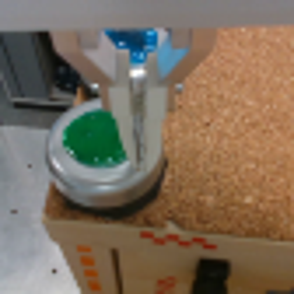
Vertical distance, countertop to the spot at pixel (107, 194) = 2.9 cm
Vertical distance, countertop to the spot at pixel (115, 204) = 2.0 cm
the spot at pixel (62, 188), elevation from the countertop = 2.3 cm
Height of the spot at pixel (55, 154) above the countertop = 3.6 cm
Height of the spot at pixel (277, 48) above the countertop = 0.0 cm
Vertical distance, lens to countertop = 20.7 cm
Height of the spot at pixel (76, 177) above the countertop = 3.5 cm
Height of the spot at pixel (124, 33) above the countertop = 4.5 cm
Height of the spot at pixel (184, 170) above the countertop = 0.0 cm
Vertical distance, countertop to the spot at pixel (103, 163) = 4.0 cm
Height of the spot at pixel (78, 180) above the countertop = 3.4 cm
